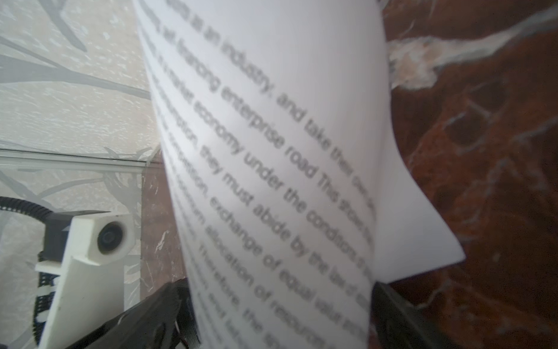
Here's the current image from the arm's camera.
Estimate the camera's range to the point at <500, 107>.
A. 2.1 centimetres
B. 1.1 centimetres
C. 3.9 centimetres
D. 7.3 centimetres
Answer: D.
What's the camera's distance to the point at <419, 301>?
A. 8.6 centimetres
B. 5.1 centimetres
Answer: A.
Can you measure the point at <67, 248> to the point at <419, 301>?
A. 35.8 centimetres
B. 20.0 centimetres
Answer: B.
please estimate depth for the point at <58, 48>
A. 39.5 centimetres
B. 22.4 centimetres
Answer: B.
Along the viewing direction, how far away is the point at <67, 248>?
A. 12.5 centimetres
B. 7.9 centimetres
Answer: A.
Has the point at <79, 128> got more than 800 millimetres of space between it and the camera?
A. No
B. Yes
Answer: A.
